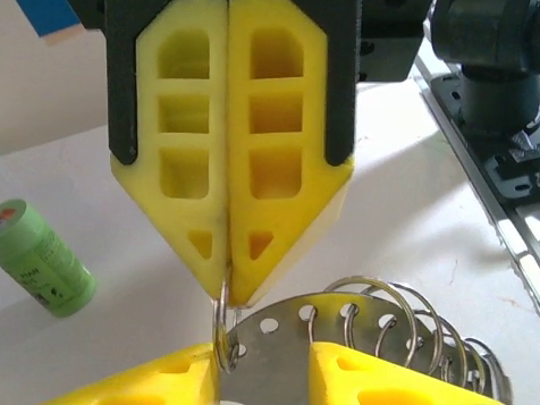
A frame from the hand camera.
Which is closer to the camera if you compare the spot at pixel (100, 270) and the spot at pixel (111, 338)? The closer one is the spot at pixel (111, 338).
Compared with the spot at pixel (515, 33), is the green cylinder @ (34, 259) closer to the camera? no
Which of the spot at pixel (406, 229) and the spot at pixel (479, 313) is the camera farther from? My answer is the spot at pixel (406, 229).
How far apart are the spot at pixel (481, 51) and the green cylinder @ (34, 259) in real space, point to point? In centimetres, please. I'd say 38.2 cm.
